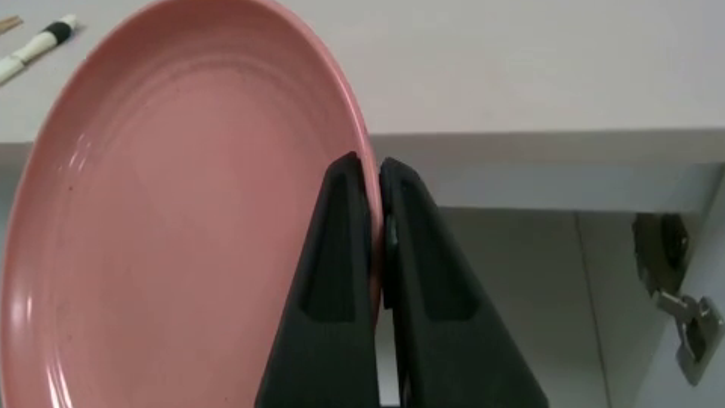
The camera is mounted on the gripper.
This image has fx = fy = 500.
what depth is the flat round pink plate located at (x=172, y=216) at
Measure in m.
That's 0.166 m.
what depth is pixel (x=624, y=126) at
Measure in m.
That's 0.205 m.
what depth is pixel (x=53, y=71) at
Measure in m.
That's 0.375 m.
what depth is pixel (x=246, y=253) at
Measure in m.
That's 0.149 m.
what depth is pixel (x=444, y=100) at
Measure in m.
That's 0.241 m.
